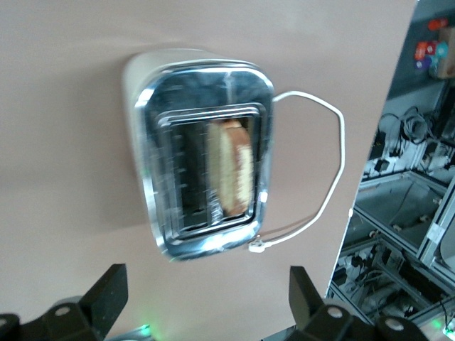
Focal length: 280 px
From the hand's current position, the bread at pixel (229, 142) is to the right.
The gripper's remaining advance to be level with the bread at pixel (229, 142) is 0.12 meters.
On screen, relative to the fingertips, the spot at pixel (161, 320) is lower.
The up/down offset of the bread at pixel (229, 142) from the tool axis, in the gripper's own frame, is 0.08 meters up.
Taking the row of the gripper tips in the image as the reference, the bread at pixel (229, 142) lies above it.
